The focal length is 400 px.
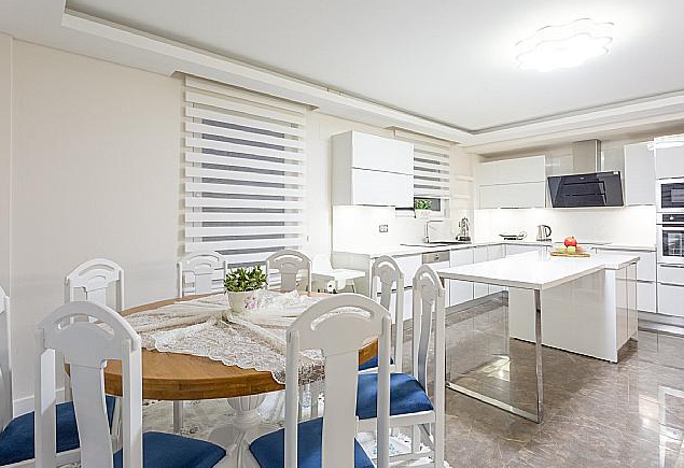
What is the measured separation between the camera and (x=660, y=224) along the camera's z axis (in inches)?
175

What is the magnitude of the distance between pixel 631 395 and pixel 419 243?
316 centimetres

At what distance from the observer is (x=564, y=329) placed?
3744 millimetres

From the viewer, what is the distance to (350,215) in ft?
15.4

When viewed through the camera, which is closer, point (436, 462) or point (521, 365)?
point (436, 462)

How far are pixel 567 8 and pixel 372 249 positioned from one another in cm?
295

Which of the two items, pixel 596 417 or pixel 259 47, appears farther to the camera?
pixel 259 47

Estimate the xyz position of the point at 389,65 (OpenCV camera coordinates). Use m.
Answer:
(0.41, -1.45, 3.44)

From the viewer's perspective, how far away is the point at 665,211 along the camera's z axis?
4419mm

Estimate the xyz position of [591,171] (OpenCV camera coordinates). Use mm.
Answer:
(3390, -848, 5398)

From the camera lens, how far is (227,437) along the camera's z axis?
2.25 m

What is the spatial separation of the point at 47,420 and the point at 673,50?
14.5 ft

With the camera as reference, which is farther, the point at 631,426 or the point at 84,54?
the point at 84,54

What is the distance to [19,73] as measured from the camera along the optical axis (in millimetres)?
2611

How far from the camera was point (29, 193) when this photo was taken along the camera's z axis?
266cm

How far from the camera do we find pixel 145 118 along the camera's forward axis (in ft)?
10.3

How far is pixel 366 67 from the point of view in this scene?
349 centimetres

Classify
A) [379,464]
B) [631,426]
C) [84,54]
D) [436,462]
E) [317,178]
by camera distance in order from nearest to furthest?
[379,464] → [436,462] → [631,426] → [84,54] → [317,178]

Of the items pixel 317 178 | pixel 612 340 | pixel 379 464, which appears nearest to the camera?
pixel 379 464

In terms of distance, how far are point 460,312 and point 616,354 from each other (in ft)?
7.06

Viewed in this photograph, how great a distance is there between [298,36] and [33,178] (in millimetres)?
2036

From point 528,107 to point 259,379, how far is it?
4.57 metres

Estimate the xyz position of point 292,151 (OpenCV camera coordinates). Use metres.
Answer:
(-0.50, -0.85, 4.10)
